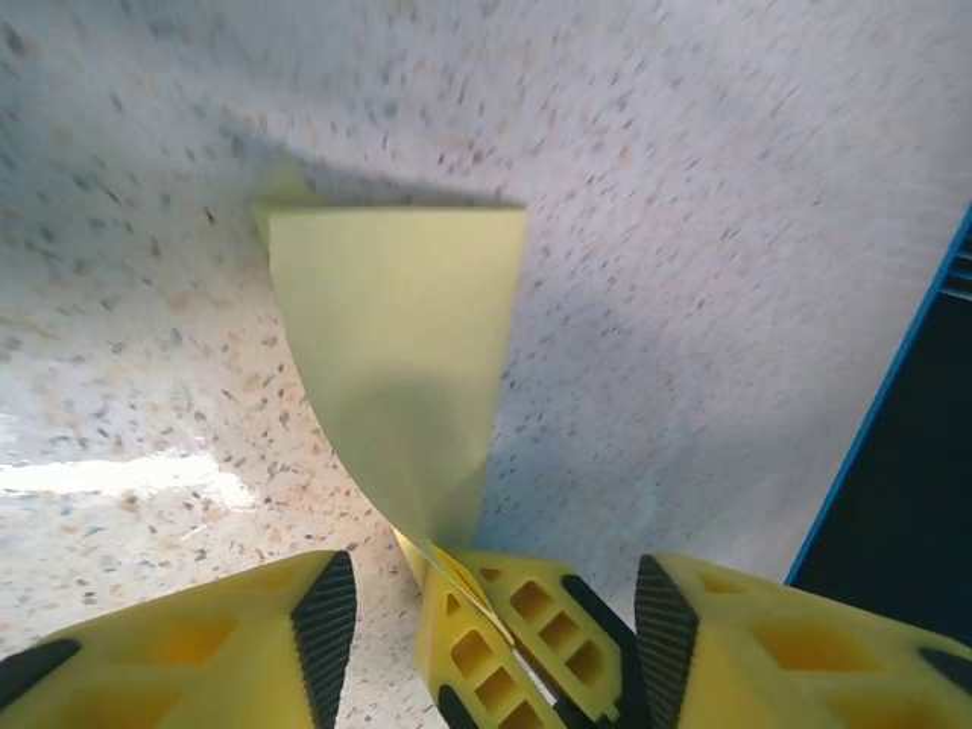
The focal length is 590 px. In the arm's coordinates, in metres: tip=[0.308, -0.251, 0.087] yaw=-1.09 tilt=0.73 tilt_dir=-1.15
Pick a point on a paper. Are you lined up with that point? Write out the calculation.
Paper: pixel (397, 296)
Spot straight below the gripper: (282, 386)
Error right in the image ≈ 0.034 m
Error up in the image ≈ 0.014 m
Image right, in the arm's axes = (cos(yaw), sin(yaw)) = (cos(-1.09), sin(-1.09)) = (0.462, -0.887)
Image up, in the arm's axes = (-sin(yaw), cos(yaw)) = (0.887, 0.462)
Move = error right × image right + error up × image up = 0.034 × (0.462, -0.887) + 0.014 × (0.887, 0.462) = (0.028, -0.024) m
New position = tip + move = (0.308, -0.251) + (0.028, -0.024) = (0.336, -0.275) m
Distance to move = √(0.028² + (-0.024)²) = 0.037 m
Lined up (within 0.02 m)? 0.037 ≥ 0.02, so no
